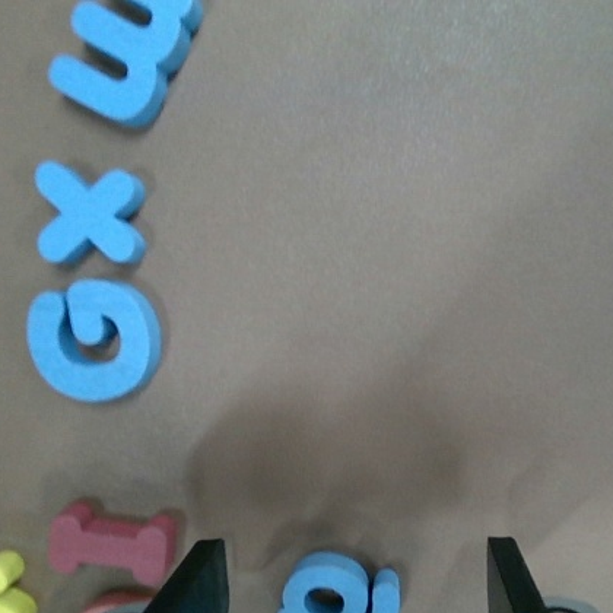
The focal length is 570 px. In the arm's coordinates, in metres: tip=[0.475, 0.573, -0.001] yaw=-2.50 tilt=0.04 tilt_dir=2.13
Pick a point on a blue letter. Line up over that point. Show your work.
Blue letter: at (339, 602)
Spot straight below the gripper: (355, 558)
Error right in the picture ≈ -0.005 m
Error up in the picture ≈ -0.015 m
Picture right, in the arm's axes = (cos(yaw), sin(yaw)) = (cos(-2.50), sin(-2.50)) = (-0.801, -0.598)
Picture up, in the arm's axes = (-sin(yaw), cos(yaw)) = (0.598, -0.801)
Move = error right · picture right + error up · picture up = -0.005 · (-0.801, -0.598) + (-0.015) · (0.598, -0.801) = (-0.005, 0.015) m
Target = tip + move = (0.475, 0.573) + (-0.005, 0.015) = (0.470, 0.588) m
Distance to move = √((-0.005)² + 0.015²) = 0.016 m
Lined up already (within 0.02 m)? 0.016 < 0.02, so yes
